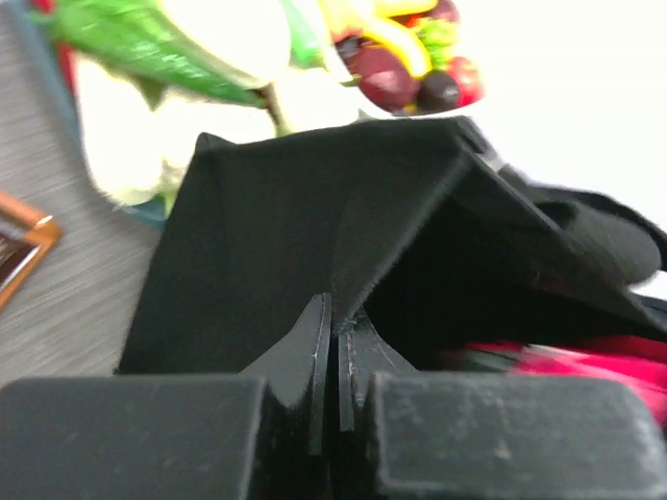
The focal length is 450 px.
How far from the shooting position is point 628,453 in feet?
0.100

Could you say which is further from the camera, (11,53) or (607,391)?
(11,53)

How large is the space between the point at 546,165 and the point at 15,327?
0.711m

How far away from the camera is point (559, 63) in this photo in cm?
61.9

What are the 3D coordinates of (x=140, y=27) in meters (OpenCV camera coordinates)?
(-0.141, -0.162, 0.328)

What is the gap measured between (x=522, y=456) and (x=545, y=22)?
721 mm

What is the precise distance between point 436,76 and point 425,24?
0.254 feet

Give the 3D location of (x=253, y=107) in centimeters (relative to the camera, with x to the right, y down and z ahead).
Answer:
(-7.0, -12.6, 39.9)

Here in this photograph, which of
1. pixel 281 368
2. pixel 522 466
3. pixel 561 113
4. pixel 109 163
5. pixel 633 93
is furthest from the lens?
pixel 561 113

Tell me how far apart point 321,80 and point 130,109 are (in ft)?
0.541

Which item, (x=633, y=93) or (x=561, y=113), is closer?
(x=633, y=93)

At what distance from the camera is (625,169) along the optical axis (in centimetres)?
62.1

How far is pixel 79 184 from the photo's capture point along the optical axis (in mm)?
428

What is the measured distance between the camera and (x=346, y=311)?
0.393 feet

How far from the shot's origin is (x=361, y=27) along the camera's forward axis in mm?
534

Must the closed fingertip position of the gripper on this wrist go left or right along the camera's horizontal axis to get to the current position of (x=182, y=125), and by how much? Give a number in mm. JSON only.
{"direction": "left", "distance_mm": 122}

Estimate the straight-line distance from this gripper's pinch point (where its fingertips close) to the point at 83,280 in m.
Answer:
0.334

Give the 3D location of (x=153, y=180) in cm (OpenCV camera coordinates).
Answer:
(-13.6, -5.2, 34.2)

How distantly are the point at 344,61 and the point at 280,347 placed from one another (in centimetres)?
48.3

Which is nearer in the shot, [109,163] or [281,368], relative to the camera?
[281,368]

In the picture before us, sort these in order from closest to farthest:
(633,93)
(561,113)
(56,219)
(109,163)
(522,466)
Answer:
(522,466) → (109,163) → (56,219) → (633,93) → (561,113)

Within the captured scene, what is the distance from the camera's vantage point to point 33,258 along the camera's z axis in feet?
1.203

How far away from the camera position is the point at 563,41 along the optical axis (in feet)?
1.980

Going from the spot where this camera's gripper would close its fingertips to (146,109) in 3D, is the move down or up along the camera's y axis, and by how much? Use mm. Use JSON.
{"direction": "up", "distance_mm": 130}

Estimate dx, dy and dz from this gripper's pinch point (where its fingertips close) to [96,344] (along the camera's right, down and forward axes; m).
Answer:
(-0.202, 0.062, 0.237)

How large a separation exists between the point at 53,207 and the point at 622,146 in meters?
0.692

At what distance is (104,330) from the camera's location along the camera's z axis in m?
0.392
